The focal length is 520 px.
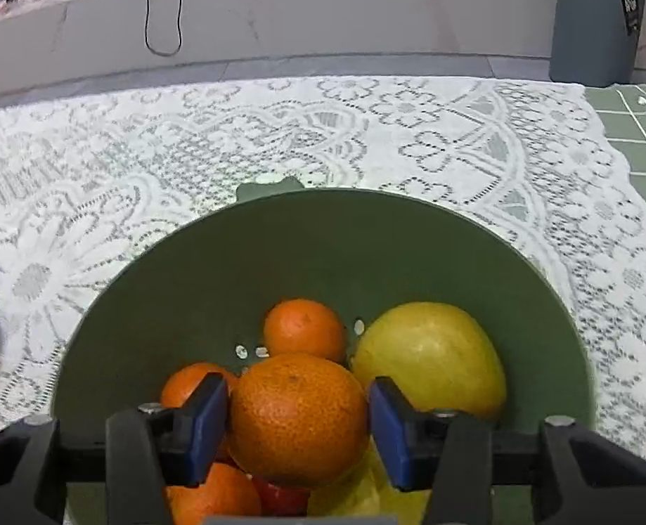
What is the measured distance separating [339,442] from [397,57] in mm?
1523

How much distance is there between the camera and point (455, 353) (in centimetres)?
20.1

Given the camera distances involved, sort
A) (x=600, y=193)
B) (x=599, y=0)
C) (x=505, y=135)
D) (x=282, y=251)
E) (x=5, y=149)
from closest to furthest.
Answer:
(x=282, y=251) → (x=600, y=193) → (x=505, y=135) → (x=5, y=149) → (x=599, y=0)

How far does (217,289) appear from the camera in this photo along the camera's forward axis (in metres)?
0.25

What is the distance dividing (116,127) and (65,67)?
143.0 cm

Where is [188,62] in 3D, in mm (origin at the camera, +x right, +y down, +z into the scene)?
(-429, -643, 1574)

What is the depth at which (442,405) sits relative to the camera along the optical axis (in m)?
0.20

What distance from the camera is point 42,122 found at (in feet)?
1.74

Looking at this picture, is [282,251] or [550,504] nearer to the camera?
[550,504]

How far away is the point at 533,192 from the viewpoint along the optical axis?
14.25 inches

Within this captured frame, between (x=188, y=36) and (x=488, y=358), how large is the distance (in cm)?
158.2

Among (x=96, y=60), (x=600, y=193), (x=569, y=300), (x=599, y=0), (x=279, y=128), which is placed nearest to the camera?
(x=569, y=300)

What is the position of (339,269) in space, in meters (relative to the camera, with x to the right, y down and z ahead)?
(0.008, 0.003, 0.257)

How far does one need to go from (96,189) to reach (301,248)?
246mm

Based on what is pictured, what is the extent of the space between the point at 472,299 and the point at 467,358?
35 millimetres

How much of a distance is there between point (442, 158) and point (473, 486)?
13.91 inches

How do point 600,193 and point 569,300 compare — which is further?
point 600,193

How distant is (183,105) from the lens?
0.50 m

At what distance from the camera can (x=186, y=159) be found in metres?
0.43

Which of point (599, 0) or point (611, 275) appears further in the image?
point (599, 0)

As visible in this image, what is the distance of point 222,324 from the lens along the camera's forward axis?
26.2 centimetres

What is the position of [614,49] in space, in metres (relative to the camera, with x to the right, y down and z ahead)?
(0.768, -0.553, 1.146)

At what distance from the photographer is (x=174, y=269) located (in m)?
0.24
